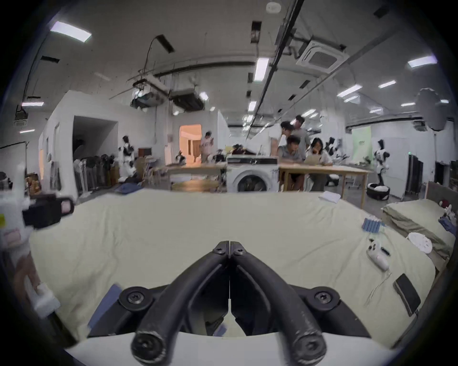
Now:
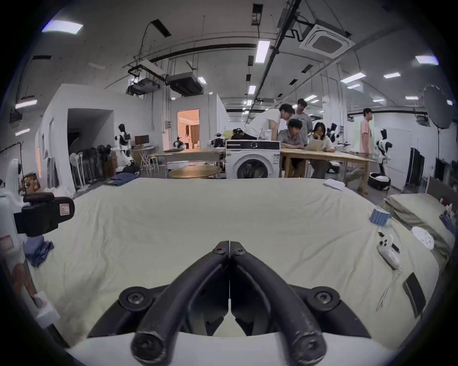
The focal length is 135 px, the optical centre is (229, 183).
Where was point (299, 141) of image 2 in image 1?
[298, 155]
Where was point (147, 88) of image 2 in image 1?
[151, 102]
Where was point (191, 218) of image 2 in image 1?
[195, 226]
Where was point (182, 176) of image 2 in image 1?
[185, 188]
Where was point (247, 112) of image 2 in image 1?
[248, 127]
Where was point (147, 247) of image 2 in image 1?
[156, 249]
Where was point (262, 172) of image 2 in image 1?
[262, 186]
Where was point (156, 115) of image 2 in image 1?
[159, 129]
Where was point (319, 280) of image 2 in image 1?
[310, 277]
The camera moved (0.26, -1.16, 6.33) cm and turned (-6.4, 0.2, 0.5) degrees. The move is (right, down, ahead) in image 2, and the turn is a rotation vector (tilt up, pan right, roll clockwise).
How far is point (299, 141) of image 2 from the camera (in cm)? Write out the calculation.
Same point in image 1: (298, 155)
Lens distortion: too large to triangulate
Depth by eye: about 203.3 cm
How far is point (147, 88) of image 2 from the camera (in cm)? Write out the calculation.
Same point in image 1: (151, 102)
Lens distortion: too large to triangulate
Depth by eye: about 405.0 cm
